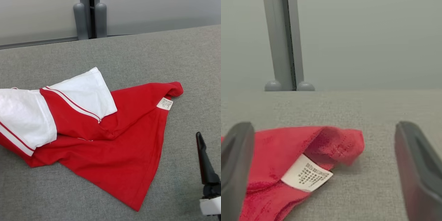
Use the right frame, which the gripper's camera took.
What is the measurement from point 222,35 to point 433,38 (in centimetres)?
43.2

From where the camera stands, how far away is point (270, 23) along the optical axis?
0.706 meters

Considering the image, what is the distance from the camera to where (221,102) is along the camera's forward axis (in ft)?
1.328

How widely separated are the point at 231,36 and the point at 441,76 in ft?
1.462

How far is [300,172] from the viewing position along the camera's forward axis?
26.2 centimetres

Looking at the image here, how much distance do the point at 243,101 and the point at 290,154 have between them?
16.7 centimetres

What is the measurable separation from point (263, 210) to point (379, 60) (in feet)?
1.735

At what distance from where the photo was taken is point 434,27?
67.1cm

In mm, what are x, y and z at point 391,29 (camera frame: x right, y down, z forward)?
(116, -159, 680)

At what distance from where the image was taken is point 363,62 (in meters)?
0.719

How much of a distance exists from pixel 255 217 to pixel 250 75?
57.0 cm

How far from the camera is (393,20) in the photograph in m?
0.672

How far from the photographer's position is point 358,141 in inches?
10.81

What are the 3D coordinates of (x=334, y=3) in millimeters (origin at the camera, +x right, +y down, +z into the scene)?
(6, -207, 667)

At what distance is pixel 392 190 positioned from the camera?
0.257 meters

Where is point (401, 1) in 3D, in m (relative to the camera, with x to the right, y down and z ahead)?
(0.132, -0.205, 0.654)

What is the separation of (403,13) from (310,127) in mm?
467

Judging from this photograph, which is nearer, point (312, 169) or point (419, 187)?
point (419, 187)

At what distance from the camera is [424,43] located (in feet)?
2.256
